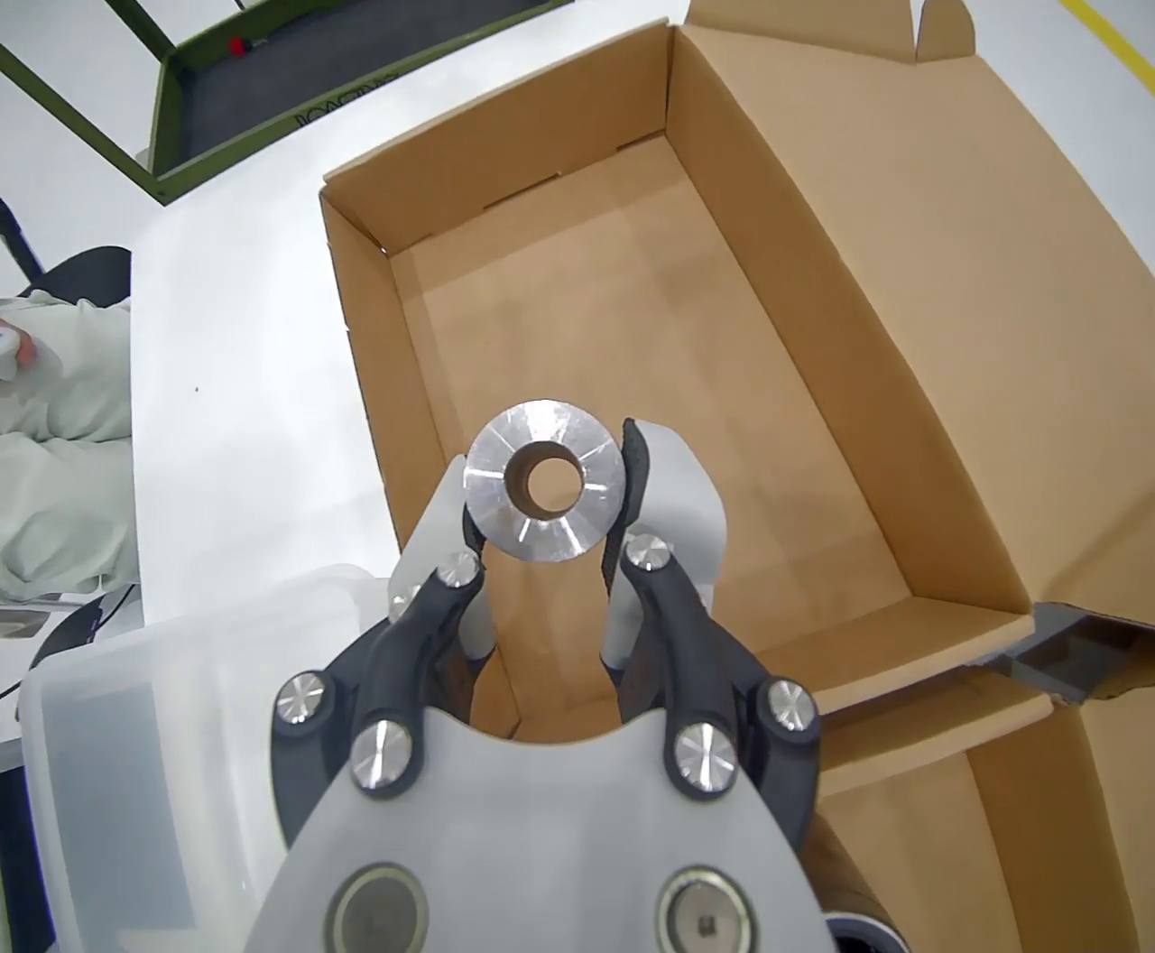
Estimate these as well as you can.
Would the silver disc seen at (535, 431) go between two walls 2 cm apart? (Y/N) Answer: N.
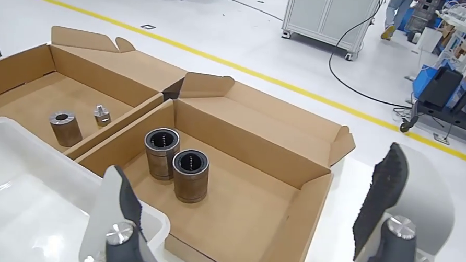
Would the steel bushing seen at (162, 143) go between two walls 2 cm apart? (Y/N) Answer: N.
